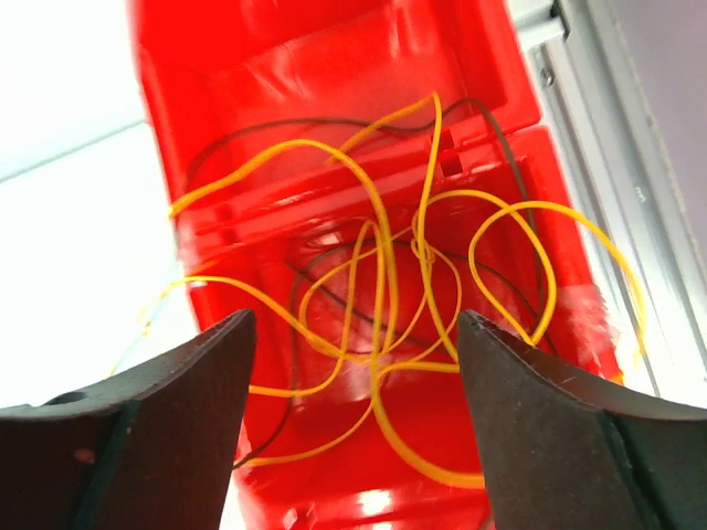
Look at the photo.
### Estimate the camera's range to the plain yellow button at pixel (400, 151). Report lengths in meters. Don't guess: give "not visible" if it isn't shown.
not visible

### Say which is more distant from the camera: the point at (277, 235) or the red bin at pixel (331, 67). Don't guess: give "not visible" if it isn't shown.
The red bin at pixel (331, 67), it's more distant.

